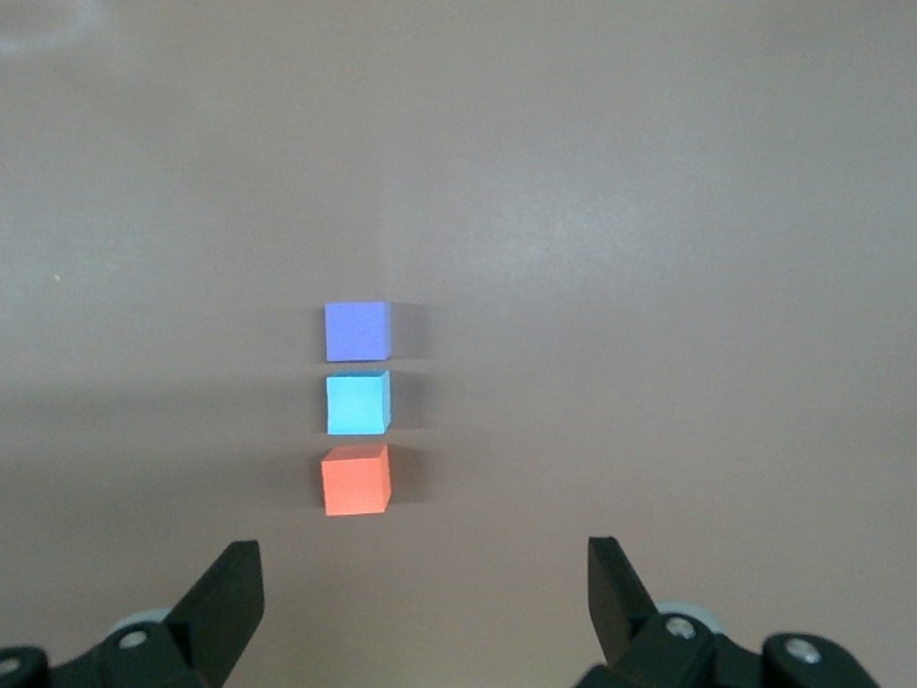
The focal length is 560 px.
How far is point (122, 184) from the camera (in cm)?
61.4
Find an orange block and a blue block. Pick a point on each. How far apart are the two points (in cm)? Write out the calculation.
Orange block: at (354, 469), depth ~ 58.6 cm
Blue block: at (358, 393), depth ~ 58.5 cm
Offset in the image plane ~ 8.1 cm
Depth offset = 58.6 - 58.5 = 0.1 cm
Total distance = sqrt(offset in the image plane**2 + depth offset**2) = sqrt(8.1**2 + 0.1**2) = 8.1 cm
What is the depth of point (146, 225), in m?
0.618
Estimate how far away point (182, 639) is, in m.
0.112
